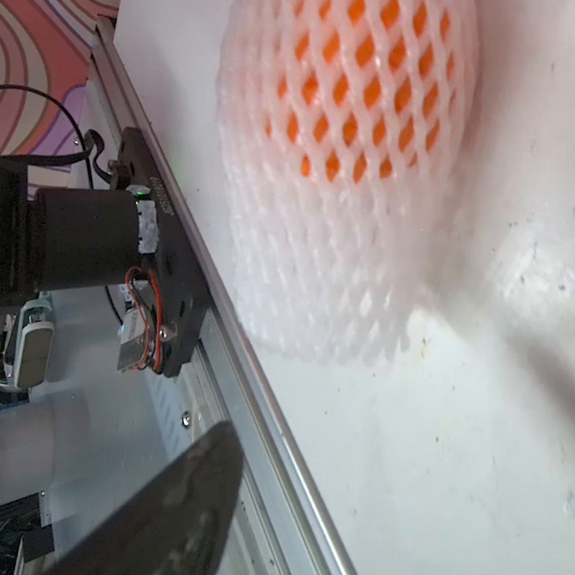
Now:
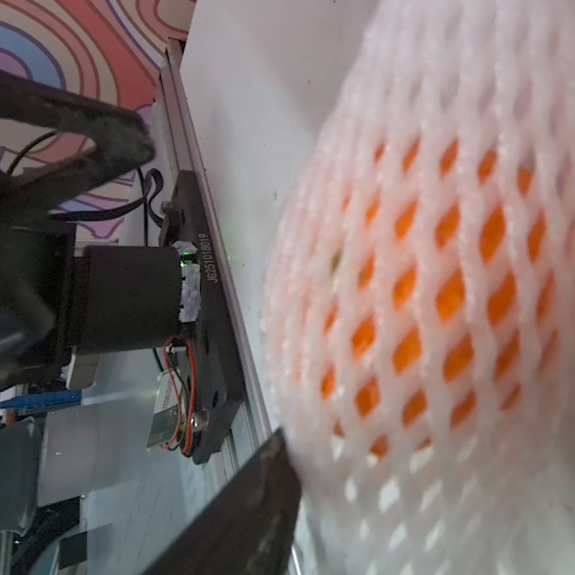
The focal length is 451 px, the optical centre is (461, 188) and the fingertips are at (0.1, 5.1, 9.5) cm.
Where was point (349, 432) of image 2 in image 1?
[312, 155]
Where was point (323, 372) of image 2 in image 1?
[287, 122]
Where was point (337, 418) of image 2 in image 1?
[303, 150]
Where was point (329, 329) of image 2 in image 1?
[284, 91]
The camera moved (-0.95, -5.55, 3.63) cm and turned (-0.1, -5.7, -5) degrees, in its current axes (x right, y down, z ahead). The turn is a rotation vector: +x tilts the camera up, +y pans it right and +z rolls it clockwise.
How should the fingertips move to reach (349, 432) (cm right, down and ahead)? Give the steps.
In image 1: (312, 155)
Lens distortion: small
Corrected for the turn = (312, 155) rotated by (0.1, 5.7, 5) degrees = (364, 145)
Disparity in y = 145 - 432 = -287 px
Pixels from centre = 145 - 188 = -43 px
Depth = (focal length · move down - pixels from centre · move ahead) / disparity = (451 · (-5.55) - (-43) · 3.63) / (-287) = (-2503.05 - (-156.09)) / (-287) = -2346.96 / (-287) = 8.2 cm
Right of the camera ≈ -2.0 cm
Down from the camera ≈ 4.1 cm
From the fingertips = (right, down, depth) - fingertips = (-2.0, 4.1, 8.2) - (0.1, 5.1, 9.5) = (-2.1, -1.0, -1.3) cm
If I closed now, would that point be between the fingertips? maybe
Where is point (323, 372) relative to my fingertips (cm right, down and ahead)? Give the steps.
In image 1: (287, 122)
Lens distortion: small
Corrected for the turn = (287, 122) rotated by (0.1, 5.7, 5) degrees = (343, 111)
Disparity in y = 111 - 372 = -261 px
Pixels from centre = 111 - 188 = -77 px
Depth = (focal length · move down - pixels from centre · move ahead) / disparity = (451 · (-5.55) - (-77) · 3.63) / (-261) = (-2503.05 - (-279.51)) / (-261) = -2223.54 / (-261) = 8.5 cm
Right of the camera ≈ -2.6 cm
Down from the camera ≈ 3.2 cm
From the fingertips = (right, down, depth) - fingertips = (-2.6, 3.2, 8.5) - (0.1, 5.1, 9.5) = (-2.7, -1.9, -1.0) cm
If I closed now, would that point be between the fingertips? no
